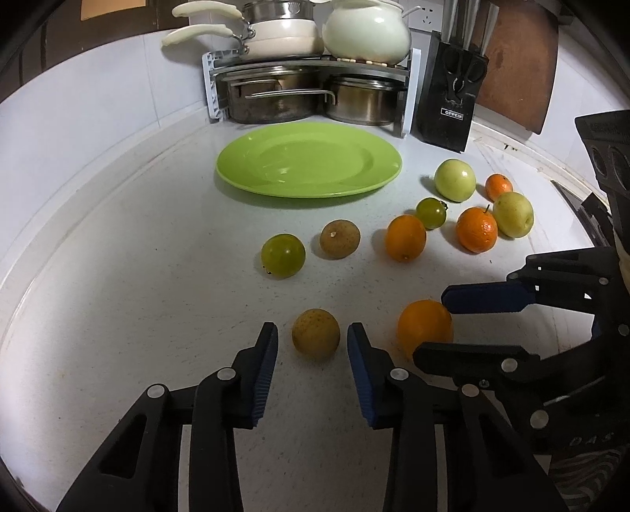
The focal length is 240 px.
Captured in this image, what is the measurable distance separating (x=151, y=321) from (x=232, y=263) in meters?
0.077

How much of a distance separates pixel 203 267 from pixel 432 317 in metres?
0.161

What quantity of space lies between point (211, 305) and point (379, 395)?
0.406 feet

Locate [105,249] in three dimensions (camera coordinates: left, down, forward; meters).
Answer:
(0.222, -0.019, 0.189)

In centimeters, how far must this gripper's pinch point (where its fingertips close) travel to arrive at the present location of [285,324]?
2.2

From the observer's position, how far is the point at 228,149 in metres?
0.274

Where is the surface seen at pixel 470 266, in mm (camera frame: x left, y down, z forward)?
(-135, 0, 175)

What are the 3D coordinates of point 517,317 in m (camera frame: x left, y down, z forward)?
(-0.167, 0.041, 0.141)

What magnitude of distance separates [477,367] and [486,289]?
0.053 meters

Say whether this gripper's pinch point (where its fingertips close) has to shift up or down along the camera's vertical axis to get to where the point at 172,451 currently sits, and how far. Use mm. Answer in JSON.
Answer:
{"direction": "down", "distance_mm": 21}

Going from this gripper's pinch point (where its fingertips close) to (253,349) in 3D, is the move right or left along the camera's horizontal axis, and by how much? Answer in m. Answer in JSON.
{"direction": "left", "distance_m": 0.024}

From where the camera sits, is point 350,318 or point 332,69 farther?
point 332,69

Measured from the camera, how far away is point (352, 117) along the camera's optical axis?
393mm

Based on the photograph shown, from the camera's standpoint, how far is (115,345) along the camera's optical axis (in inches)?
4.98

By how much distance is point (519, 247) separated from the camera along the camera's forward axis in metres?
0.192

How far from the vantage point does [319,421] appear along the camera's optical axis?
108mm

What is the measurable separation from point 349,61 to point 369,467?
1.575 feet

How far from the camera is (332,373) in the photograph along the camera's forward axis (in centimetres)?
12.6

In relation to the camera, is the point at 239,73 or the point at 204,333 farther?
the point at 239,73

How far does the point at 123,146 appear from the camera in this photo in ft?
0.884

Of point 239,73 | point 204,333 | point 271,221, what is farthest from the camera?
point 239,73

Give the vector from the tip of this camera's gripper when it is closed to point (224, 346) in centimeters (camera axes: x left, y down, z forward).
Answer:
(5.3, 1.3, 0.4)

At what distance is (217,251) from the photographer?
0.185 meters

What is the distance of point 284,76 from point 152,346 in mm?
441

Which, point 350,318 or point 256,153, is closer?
point 350,318

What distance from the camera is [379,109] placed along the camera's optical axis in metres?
0.376

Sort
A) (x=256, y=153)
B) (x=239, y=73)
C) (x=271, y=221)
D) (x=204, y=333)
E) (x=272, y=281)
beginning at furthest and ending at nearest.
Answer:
(x=239, y=73) → (x=256, y=153) → (x=271, y=221) → (x=272, y=281) → (x=204, y=333)
